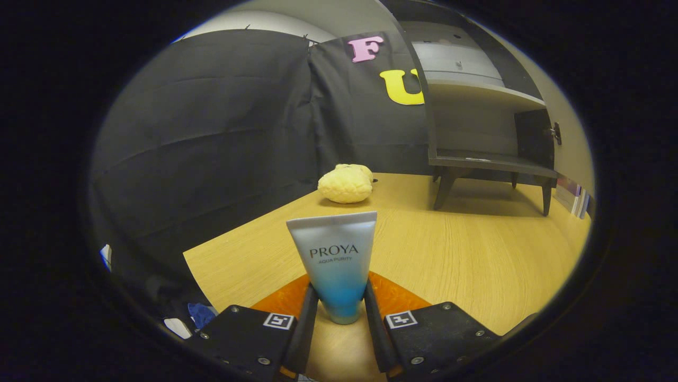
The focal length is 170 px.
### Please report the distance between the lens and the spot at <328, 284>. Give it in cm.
10.0 cm

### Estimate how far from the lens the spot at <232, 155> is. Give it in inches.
24.8 in

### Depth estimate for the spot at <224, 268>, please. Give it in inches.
8.2 in

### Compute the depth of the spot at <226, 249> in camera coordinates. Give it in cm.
26.3 cm

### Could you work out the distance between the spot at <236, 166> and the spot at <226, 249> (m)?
0.538 m

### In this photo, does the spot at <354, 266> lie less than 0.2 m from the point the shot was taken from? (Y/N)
Y

